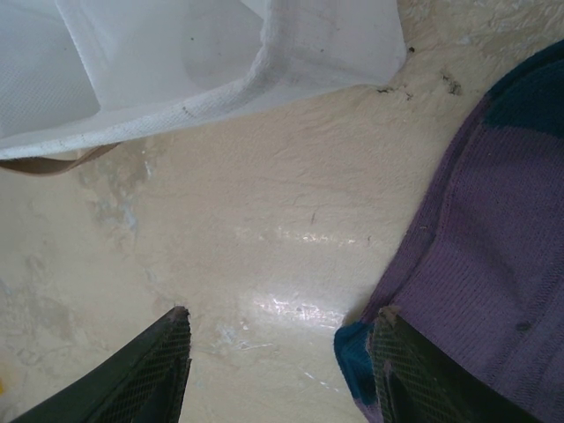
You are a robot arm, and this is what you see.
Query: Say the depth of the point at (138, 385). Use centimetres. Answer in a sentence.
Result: The depth is 6.6 cm.
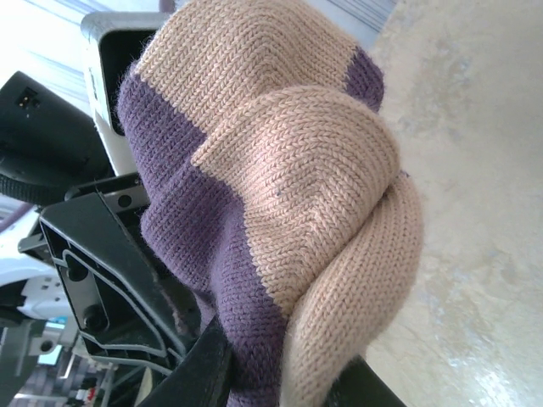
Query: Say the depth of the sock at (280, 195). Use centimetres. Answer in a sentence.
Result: The depth is 6.6 cm.
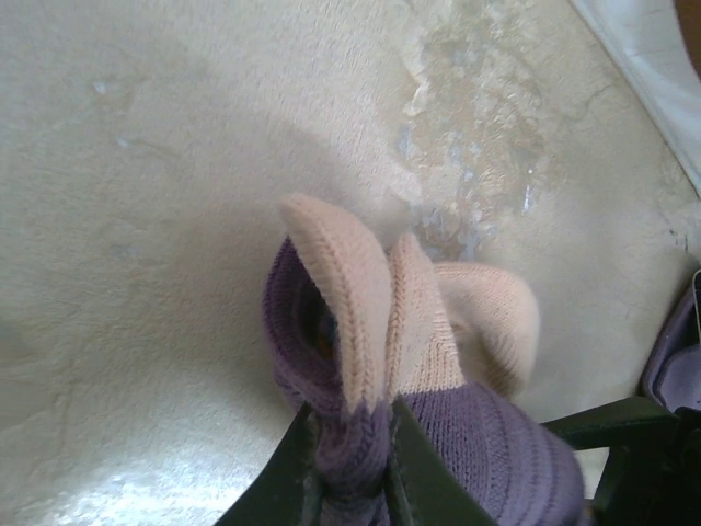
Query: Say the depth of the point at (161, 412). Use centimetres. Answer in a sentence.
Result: The depth is 10.4 cm.
